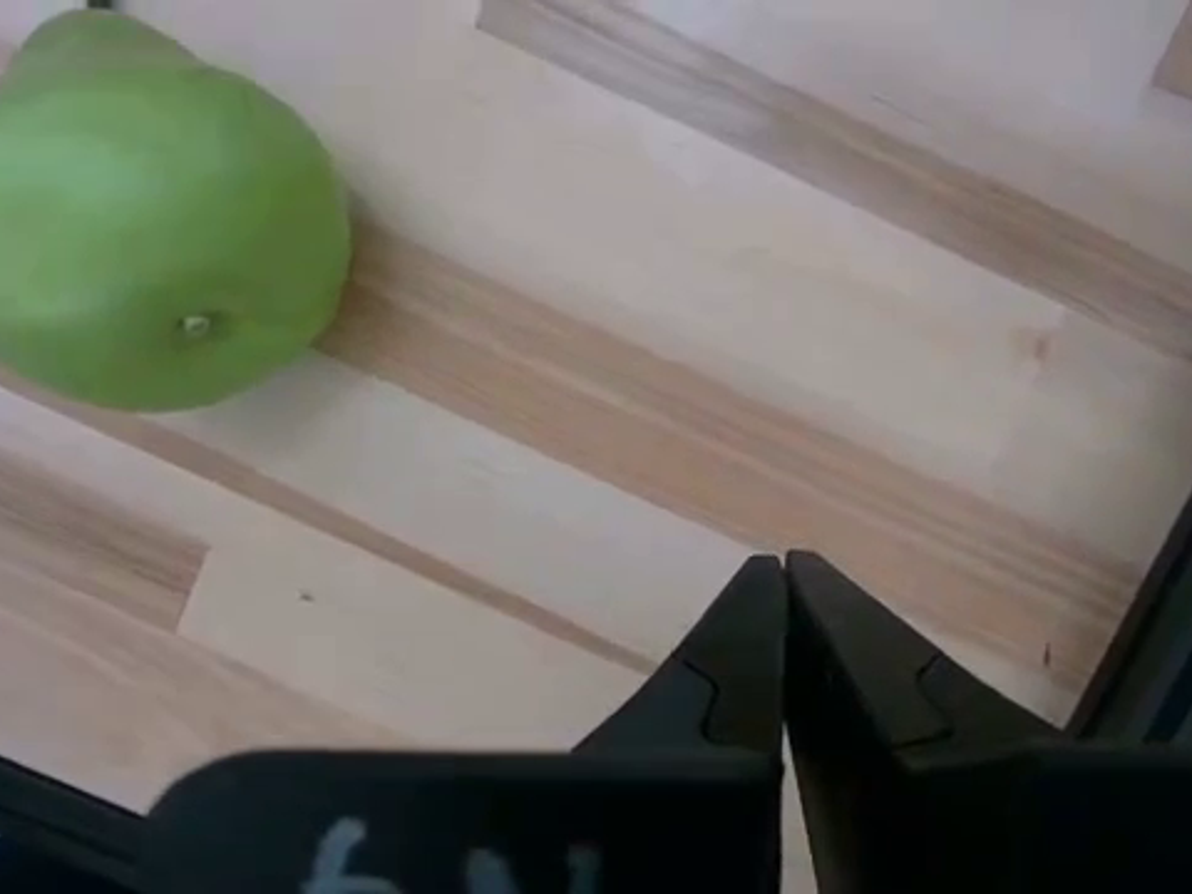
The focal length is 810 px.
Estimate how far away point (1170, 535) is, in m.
0.206
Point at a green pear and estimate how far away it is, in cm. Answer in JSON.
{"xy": [127, 224], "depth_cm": 14.5}
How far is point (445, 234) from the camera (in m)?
0.204
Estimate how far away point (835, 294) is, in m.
0.203
